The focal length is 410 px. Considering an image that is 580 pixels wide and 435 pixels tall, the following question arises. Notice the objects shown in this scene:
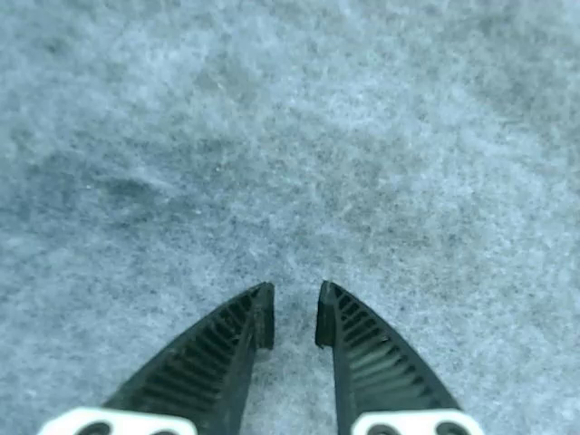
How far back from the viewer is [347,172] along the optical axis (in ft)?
0.411

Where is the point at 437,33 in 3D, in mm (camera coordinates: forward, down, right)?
(134, -60, 44)

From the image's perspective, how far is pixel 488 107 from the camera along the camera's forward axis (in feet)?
0.445

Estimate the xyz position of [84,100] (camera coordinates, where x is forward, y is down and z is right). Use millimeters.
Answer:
(112, -32, -59)

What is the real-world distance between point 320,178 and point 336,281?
0.032 metres

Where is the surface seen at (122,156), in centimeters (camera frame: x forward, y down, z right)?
(11.3, -1.7, -4.9)

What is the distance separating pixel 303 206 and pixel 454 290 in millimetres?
57

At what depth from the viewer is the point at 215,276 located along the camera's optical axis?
121 millimetres

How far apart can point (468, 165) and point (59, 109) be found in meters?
0.122

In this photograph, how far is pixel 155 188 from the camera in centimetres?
11.5

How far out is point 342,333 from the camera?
99 millimetres

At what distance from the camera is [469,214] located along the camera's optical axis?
13.3cm

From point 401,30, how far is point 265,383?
11.8 centimetres

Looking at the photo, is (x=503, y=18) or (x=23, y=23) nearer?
(x=23, y=23)

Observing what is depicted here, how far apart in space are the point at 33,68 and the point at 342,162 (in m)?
0.089

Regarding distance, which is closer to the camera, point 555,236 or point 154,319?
point 154,319

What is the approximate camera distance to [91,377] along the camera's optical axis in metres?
0.115

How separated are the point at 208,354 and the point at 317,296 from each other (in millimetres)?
44

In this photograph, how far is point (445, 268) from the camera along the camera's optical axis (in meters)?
0.132

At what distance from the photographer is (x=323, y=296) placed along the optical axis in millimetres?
115
